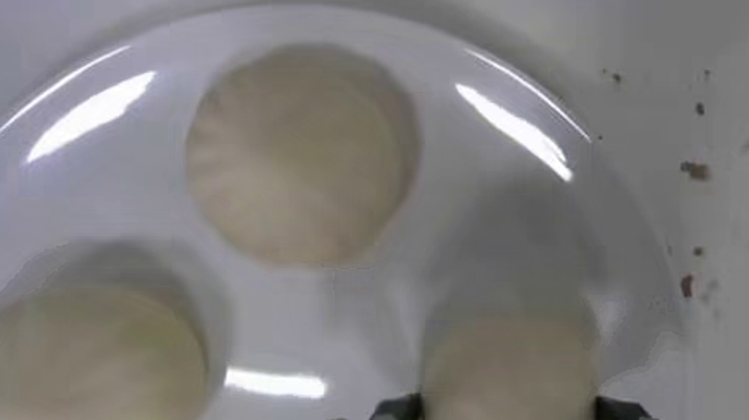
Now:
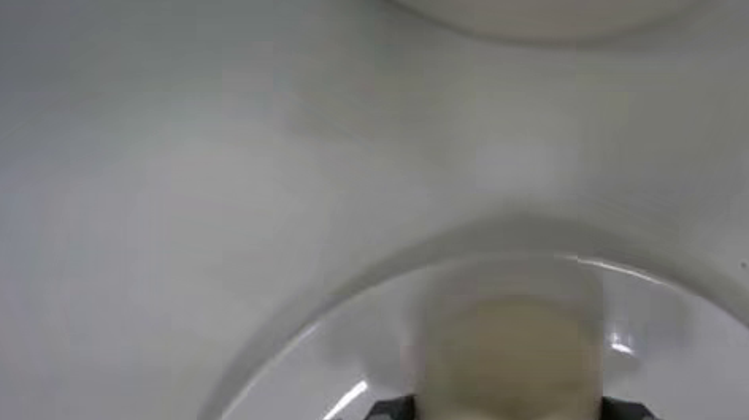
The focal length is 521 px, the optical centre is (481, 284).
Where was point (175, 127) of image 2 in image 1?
out of view
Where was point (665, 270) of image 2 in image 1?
[516, 68]
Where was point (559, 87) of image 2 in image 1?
out of view
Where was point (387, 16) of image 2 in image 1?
out of view
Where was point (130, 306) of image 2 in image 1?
out of view
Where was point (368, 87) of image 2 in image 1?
out of view
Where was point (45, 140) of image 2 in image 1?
out of view
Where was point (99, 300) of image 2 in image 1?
out of view
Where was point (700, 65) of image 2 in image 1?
out of view
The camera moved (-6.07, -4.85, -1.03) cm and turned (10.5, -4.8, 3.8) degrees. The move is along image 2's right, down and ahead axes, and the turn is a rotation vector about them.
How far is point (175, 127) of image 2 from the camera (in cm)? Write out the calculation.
Match in image 1: out of view, so can't triangulate
Estimated depth: about 26.1 cm
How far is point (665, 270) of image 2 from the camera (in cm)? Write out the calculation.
Match in image 1: (516, 68)
Lens distortion: small
Without the rotation = (516, 68) rotated by (-10.5, 4.8, -3.8) degrees = (546, 169)
Shift in x = 546 - 665 = -119 px
Pixels from centre = 546 - 481 = 65 px
Depth = (focal length * move right - pixels from centre * move ahead) / shift = (521 * (-6.07) - 65 * (-1.03)) / (-119) = (-3162.47 - (-66.95)) / (-119) = -3095.52 / (-119) = 26.0 cm
